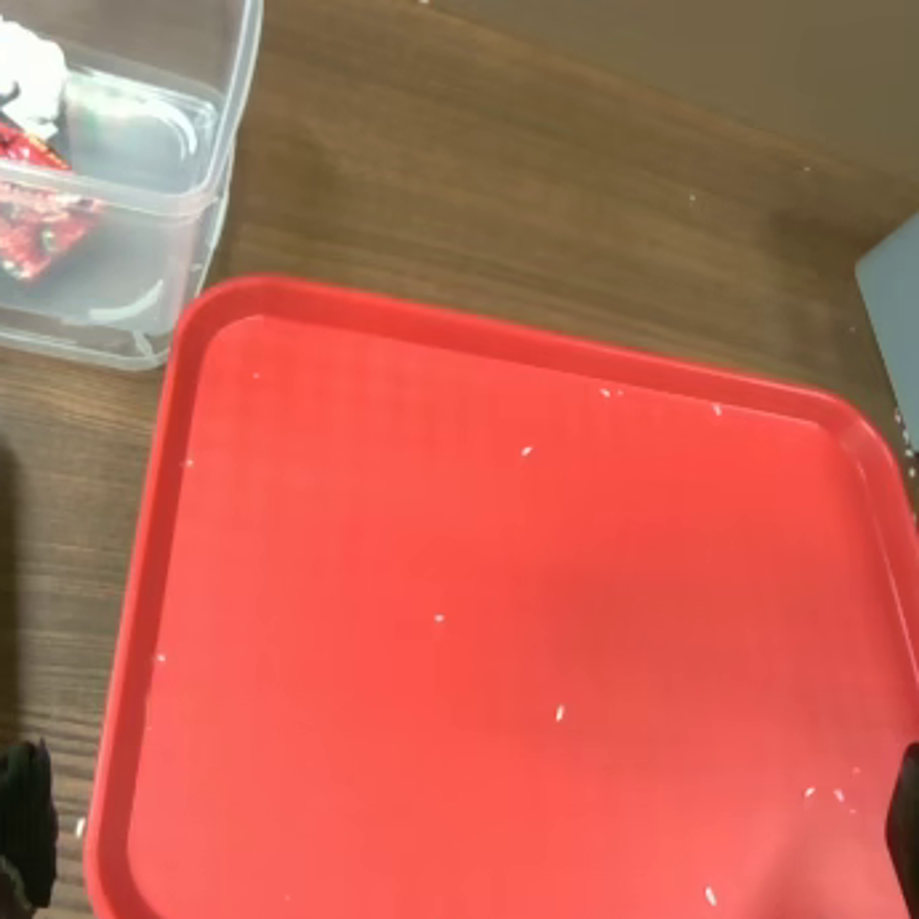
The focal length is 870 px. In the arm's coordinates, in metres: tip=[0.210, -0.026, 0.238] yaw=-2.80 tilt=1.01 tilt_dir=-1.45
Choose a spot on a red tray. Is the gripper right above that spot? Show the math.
Red tray: at (534, 680)
Going straight down, the gripper lands at: (238, 908)
Gap right in the image ≈ 0.114 m
Gap up in the image ≈ 0.095 m
Image right, in the arm's axes = (cos(yaw), sin(yaw)) = (cos(-2.80), sin(-2.80)) = (-0.942, -0.335)
Image up, in the arm's axes = (-sin(yaw), cos(yaw)) = (0.335, -0.942)
Move = gap right * image right + gap up * image up = 0.114 * (-0.942, -0.335) + 0.095 * (0.335, -0.942) = (-0.076, -0.128) m
Goal = tip + move = (0.210, -0.026) + (-0.076, -0.128) = (0.134, -0.154) m
Distance to move = sqrt((-0.076)^2 + (-0.128)^2) = 0.149 m
Lined up (within 0.02 m)? 0.149 >= 0.02, so no
